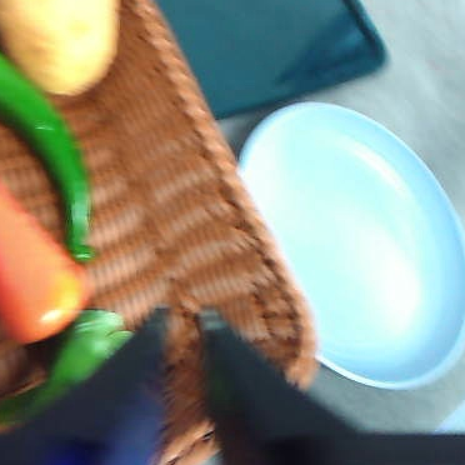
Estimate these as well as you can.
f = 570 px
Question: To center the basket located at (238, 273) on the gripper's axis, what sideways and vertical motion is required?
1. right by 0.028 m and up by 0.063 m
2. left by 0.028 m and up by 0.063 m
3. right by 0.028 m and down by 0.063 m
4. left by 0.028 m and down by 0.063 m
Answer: 3

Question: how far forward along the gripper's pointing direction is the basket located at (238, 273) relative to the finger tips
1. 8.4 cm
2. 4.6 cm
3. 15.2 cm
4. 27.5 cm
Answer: 3

